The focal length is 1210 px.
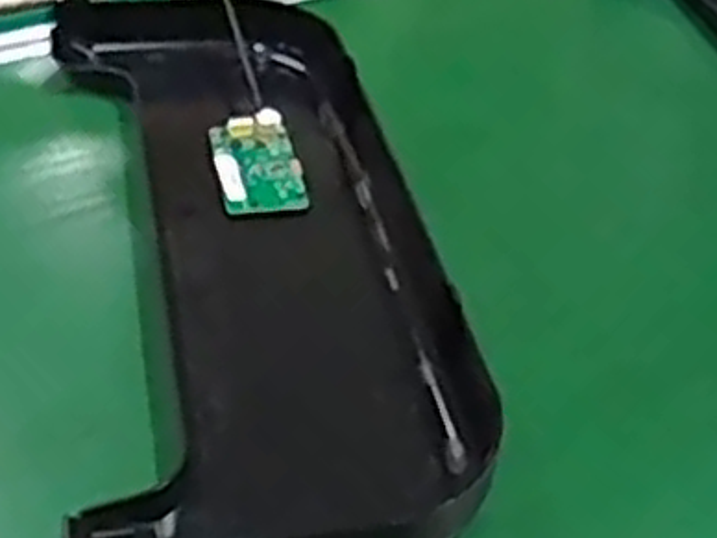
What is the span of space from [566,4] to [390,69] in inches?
6.82

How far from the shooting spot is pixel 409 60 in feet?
3.63

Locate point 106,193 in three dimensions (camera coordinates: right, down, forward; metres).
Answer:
(-0.150, -0.045, 0.723)

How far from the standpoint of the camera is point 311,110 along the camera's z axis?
803 mm

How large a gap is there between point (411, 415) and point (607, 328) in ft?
0.50

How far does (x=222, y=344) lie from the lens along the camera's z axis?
0.61m

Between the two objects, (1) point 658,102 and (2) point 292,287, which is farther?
(1) point 658,102

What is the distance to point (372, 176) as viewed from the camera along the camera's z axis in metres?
0.72

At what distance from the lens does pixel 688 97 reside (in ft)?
3.07

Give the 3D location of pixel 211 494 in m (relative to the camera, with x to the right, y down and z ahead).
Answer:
(-0.064, 0.099, 0.530)

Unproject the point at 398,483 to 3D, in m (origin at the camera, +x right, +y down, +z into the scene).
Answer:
(0.018, 0.096, 0.540)

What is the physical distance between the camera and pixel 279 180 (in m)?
0.72

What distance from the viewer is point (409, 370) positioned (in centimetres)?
59.8

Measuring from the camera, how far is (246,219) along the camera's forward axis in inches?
27.60

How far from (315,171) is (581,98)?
369 millimetres

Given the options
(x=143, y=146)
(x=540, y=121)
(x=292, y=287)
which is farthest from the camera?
(x=540, y=121)

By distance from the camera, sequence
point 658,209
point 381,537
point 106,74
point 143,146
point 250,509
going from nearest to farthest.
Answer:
point 381,537 < point 250,509 < point 143,146 < point 106,74 < point 658,209

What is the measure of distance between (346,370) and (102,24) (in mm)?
364

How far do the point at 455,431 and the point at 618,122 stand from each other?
0.51 metres

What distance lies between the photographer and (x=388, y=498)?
523 mm

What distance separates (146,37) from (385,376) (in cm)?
36.2

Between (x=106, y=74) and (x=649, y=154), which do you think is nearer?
(x=106, y=74)

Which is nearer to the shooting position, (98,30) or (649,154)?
(98,30)
